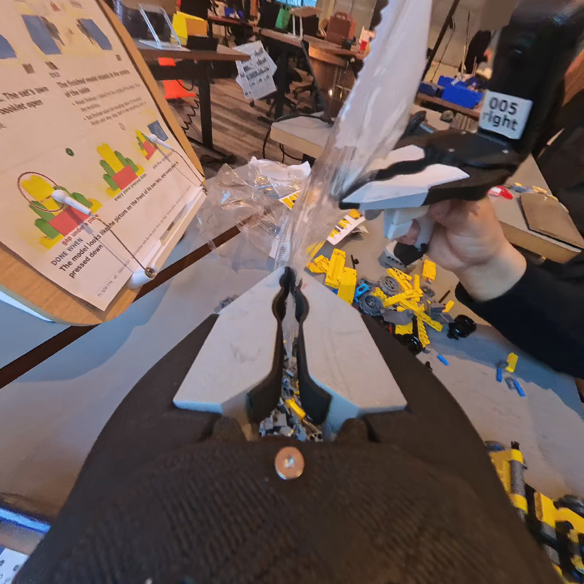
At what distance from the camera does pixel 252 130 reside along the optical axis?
9.269 ft

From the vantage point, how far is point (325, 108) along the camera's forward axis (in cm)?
71.0

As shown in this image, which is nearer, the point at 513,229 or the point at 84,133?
the point at 84,133

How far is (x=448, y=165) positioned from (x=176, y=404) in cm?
26.0

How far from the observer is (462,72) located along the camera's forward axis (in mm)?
3884

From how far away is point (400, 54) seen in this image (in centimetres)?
11.4

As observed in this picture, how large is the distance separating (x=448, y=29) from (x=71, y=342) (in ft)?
22.011

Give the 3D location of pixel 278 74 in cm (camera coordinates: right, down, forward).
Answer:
(-15.1, -242.0, 272.4)

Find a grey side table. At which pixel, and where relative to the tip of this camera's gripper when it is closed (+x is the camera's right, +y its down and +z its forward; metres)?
(300, 132), offset (0.023, -0.411, 0.503)

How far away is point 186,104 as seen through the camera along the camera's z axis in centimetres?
291.5

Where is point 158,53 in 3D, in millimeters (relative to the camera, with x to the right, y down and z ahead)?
(-679, -1209, 1244)

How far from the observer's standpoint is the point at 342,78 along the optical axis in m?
3.400

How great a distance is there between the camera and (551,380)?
1.178 feet

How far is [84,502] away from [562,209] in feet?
3.033

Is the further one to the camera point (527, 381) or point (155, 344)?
point (527, 381)

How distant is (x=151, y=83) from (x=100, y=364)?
0.370 meters

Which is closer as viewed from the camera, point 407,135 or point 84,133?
point 84,133

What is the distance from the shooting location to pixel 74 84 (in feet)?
0.757
